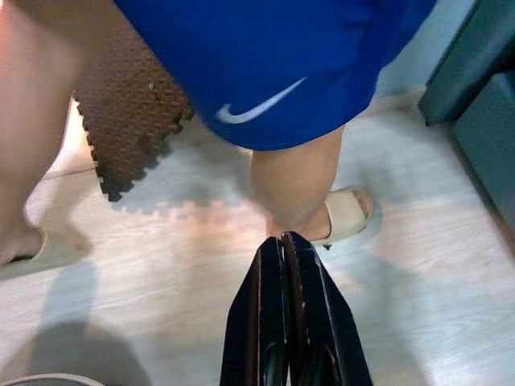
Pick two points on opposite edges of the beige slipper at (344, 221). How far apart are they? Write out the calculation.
Actual size ≈ 12.2 cm
Edge pixels: (338, 240), (355, 188)
Size in pixels = √((355 − 338)² + (240 − 188)²) = 55 px
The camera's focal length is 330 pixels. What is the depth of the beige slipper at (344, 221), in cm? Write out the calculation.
Distance = focal length × actual size / size in pixels = 330 × 12.2 / 55 = 73.2 cm
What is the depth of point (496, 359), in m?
0.638
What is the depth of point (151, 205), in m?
0.766
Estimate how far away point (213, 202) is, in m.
0.762
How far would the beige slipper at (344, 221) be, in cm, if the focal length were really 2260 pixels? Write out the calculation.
Distance = focal length × actual size / size in pixels = 2260 × 12.2 / 55 = 501.3 cm
